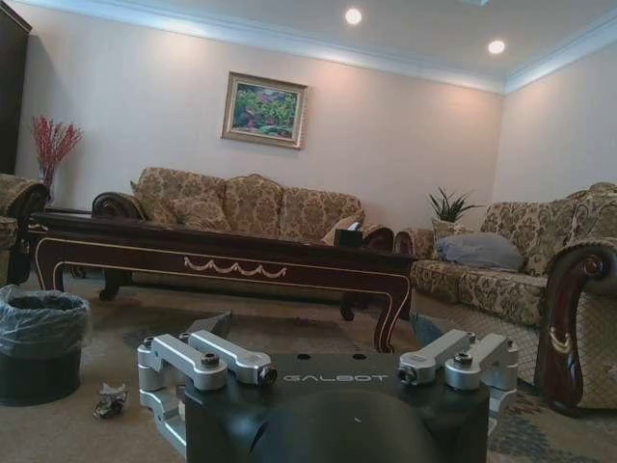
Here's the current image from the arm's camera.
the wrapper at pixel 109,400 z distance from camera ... 1.0 m
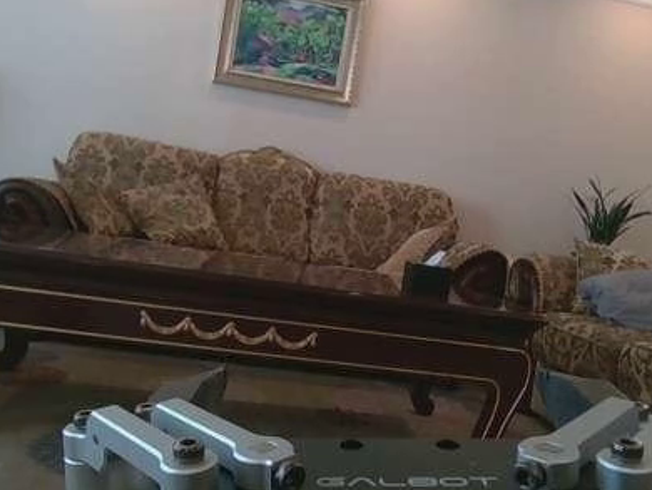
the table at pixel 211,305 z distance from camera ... 1.6 m
